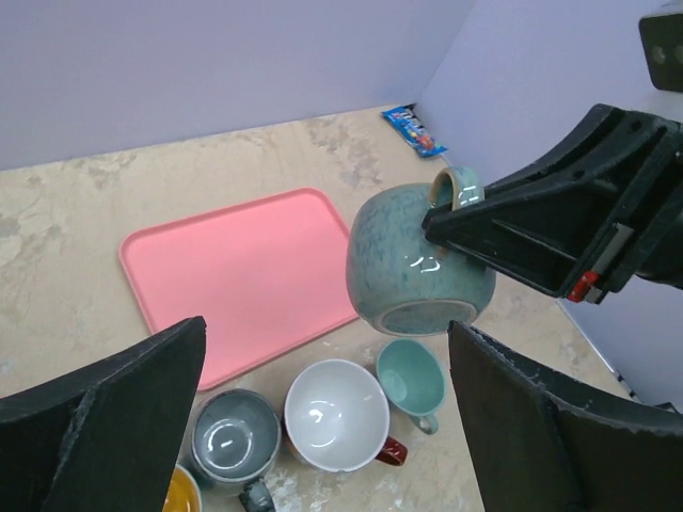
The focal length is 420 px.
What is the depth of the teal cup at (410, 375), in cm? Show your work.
True span ~ 9.4 cm
Endpoints: (383, 348), (440, 406)
Apparent span = sqrt((440 - 383)**2 + (406 - 348)**2) = 81 px
Depth = focal length * true span / apparent span = 420 * 9.4 / 81 = 48.7 cm
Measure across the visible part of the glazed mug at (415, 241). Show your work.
True span ~ 10.7 cm
Endpoints: (408, 185), (428, 334)
Apparent span = sqrt((428 - 408)**2 + (334 - 185)**2) = 150 px
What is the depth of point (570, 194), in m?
0.21
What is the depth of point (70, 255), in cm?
48.8
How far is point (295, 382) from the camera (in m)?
0.42
